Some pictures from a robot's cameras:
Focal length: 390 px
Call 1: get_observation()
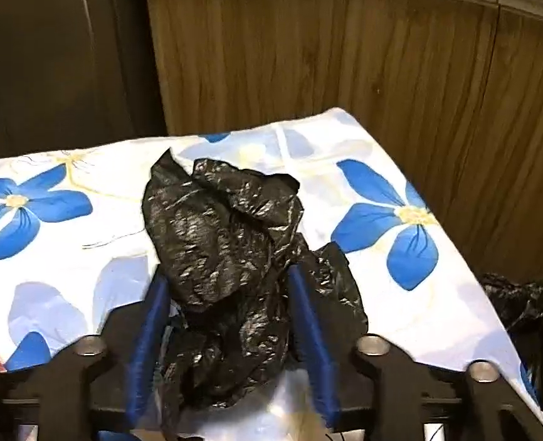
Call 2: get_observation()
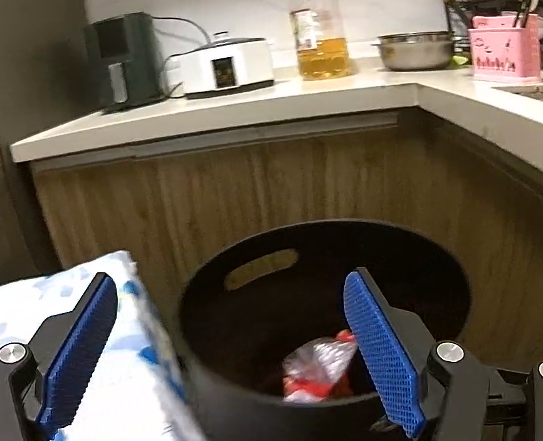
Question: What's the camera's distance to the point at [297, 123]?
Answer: Approx. 77.2 centimeters

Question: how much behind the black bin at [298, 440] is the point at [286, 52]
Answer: Approx. 101.5 centimeters

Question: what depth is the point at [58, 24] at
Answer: Approx. 98.5 centimeters

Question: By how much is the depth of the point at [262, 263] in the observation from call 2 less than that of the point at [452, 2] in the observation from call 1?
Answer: 6.5 centimeters

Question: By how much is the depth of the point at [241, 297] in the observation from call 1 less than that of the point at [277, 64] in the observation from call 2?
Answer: 111.6 centimeters

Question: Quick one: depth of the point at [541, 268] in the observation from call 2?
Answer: Approx. 36.1 centimeters

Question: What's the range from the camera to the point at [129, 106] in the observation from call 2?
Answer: Approx. 104.1 centimeters

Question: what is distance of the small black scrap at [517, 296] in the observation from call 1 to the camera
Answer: Approx. 58.4 centimeters

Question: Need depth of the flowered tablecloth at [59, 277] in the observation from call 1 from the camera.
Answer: Approx. 16.6 centimeters

